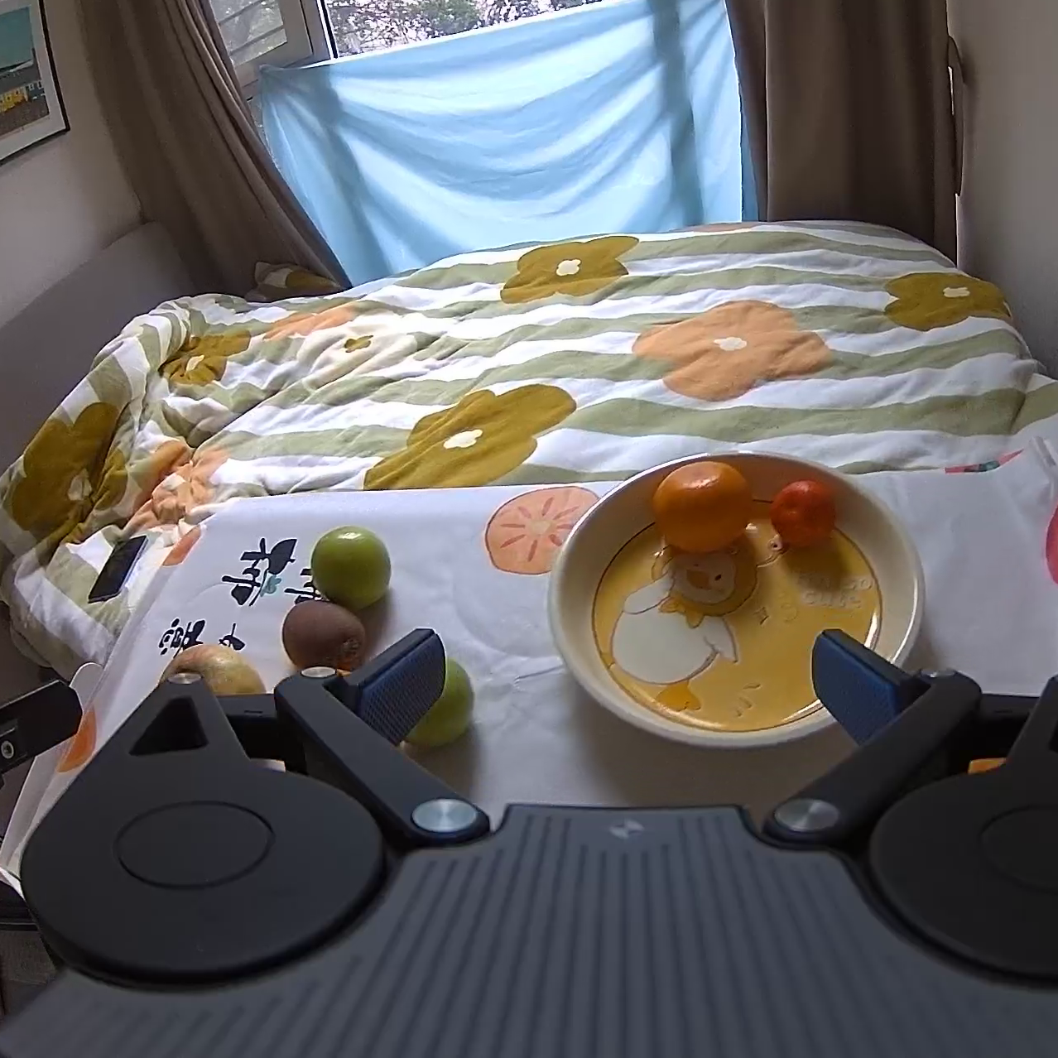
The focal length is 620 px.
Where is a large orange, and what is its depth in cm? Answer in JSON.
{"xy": [699, 502], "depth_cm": 35.1}
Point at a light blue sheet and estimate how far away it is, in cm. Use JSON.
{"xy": [598, 117], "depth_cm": 138.2}
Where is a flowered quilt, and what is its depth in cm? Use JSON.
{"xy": [584, 361], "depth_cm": 92.9}
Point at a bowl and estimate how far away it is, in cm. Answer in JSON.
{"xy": [608, 574], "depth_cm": 36.9}
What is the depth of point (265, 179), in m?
1.37
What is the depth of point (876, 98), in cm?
113.8
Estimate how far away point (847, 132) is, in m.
1.20
